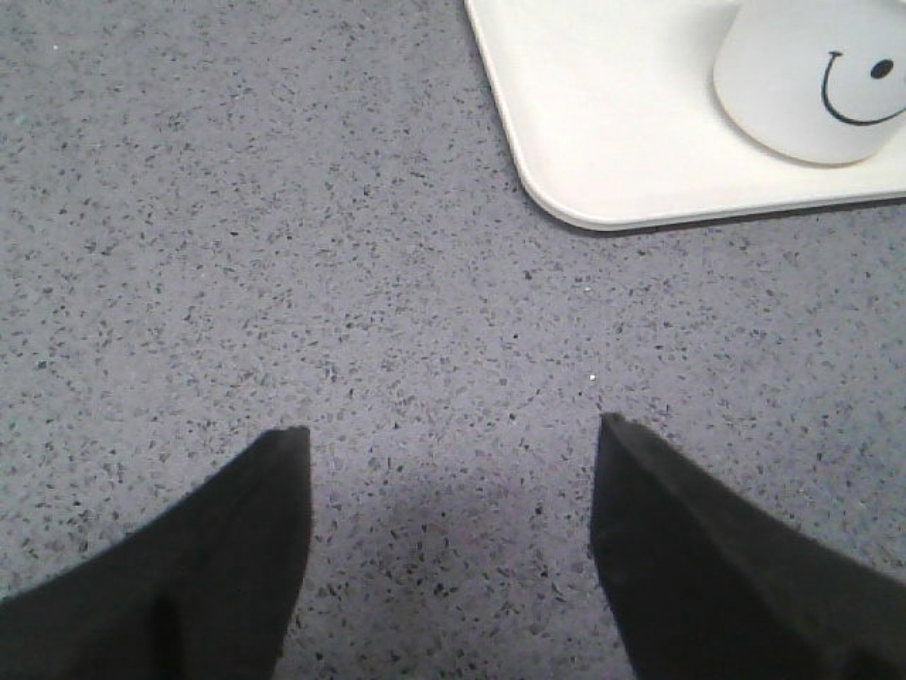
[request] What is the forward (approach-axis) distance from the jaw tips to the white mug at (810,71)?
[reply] 20.2 cm
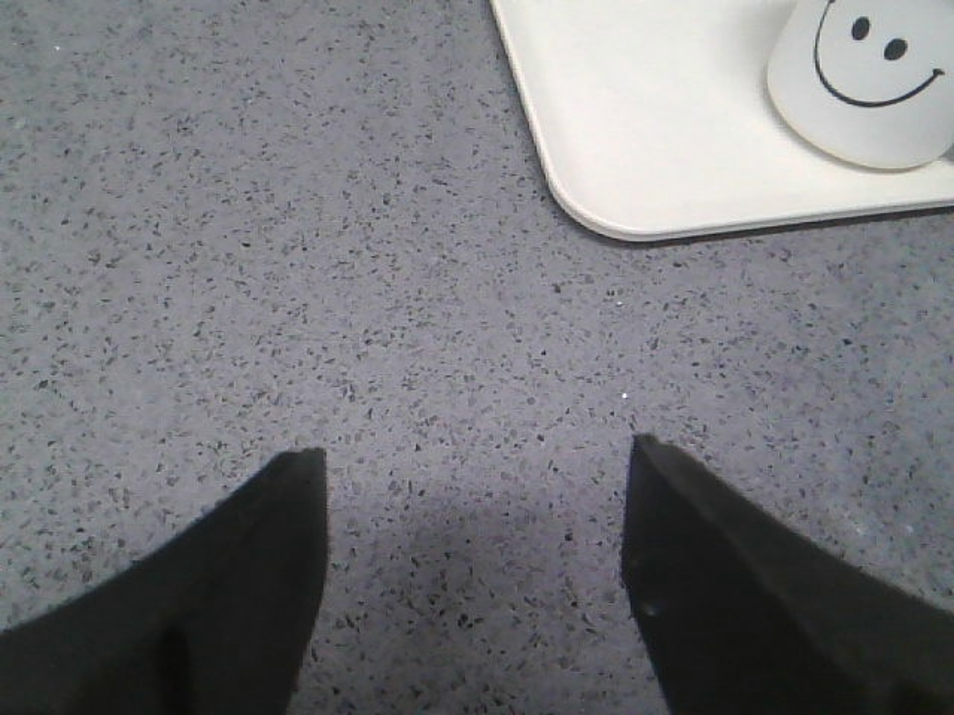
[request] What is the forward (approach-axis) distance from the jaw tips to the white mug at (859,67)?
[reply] 19.9 cm
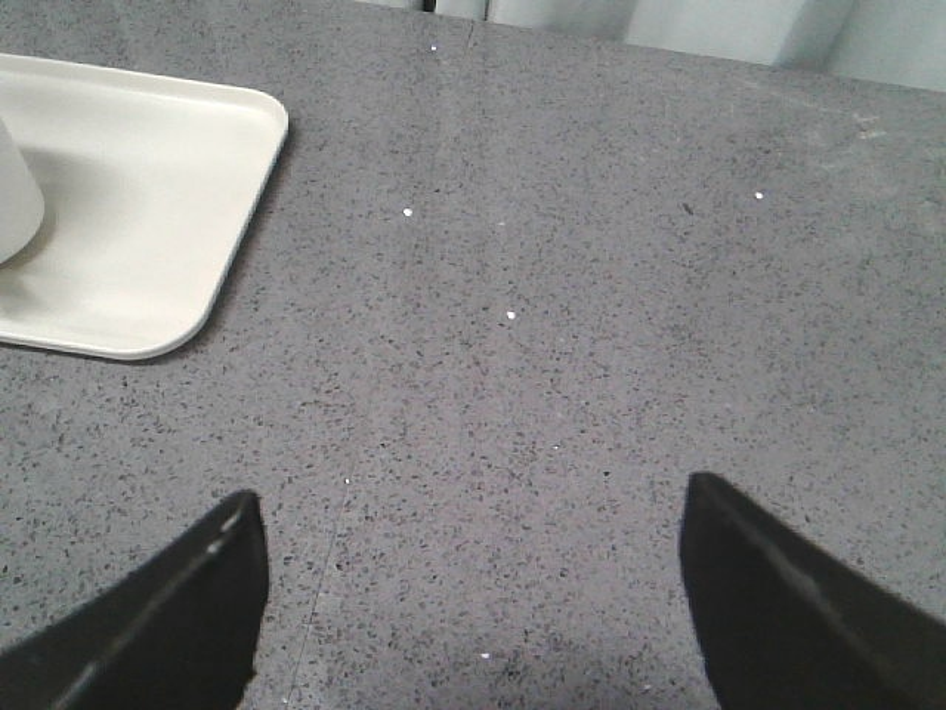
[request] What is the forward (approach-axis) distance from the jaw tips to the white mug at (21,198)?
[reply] 29.7 cm
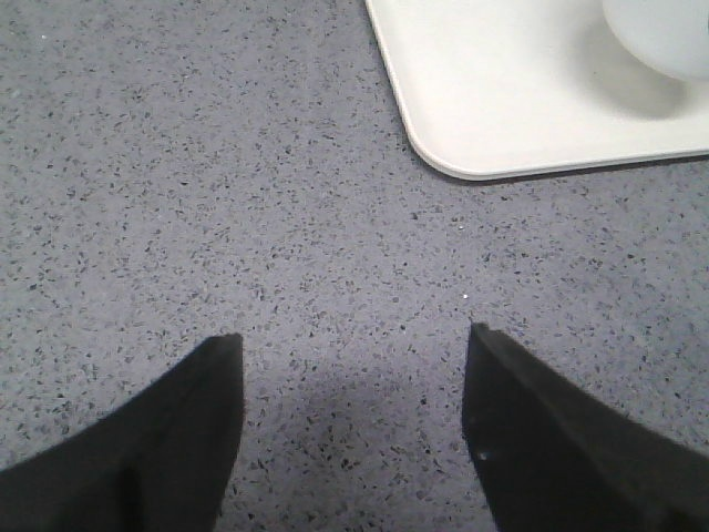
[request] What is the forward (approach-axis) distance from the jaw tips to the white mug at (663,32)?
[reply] 18.7 cm
